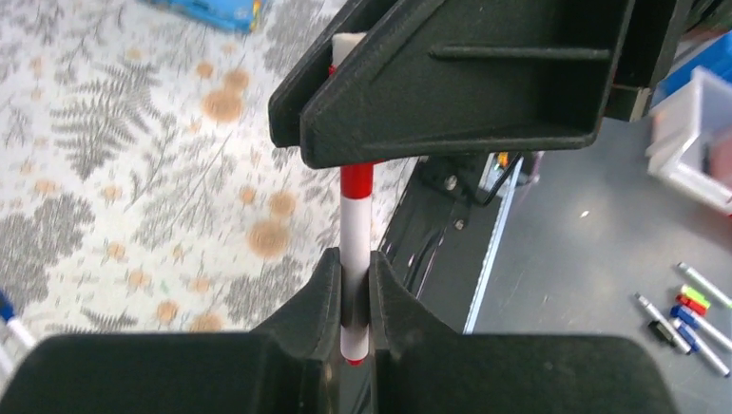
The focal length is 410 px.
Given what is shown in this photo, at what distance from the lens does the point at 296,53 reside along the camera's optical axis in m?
0.532

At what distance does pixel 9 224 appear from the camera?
1.221ft

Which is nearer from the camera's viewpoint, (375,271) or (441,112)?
(441,112)

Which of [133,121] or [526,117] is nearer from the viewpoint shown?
[526,117]

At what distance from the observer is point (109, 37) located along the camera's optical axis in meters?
0.475

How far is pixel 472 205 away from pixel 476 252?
0.195 feet

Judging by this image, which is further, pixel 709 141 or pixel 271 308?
pixel 709 141

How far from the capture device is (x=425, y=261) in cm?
45.8

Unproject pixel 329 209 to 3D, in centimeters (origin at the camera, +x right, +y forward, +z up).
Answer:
(-4.1, 45.7, -0.3)

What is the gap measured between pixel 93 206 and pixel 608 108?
17.30 inches

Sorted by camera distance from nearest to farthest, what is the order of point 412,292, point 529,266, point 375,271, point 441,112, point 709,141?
point 441,112, point 375,271, point 412,292, point 529,266, point 709,141

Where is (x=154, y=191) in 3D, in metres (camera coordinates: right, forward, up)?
(-0.217, 0.417, 0.016)

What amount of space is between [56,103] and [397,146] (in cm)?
48.4

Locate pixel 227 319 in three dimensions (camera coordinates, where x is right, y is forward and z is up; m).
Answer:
(-0.131, 0.386, -0.107)

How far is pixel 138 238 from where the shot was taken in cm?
39.5

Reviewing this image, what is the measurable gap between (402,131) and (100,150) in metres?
0.435

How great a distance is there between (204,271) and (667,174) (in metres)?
0.611

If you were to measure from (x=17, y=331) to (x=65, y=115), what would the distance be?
221mm

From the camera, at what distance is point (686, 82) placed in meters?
0.639

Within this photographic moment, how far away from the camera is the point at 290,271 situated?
1.375 feet

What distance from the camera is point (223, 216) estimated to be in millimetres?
425

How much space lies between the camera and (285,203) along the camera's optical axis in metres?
0.447

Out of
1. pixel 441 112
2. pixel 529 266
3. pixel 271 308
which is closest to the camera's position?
pixel 441 112
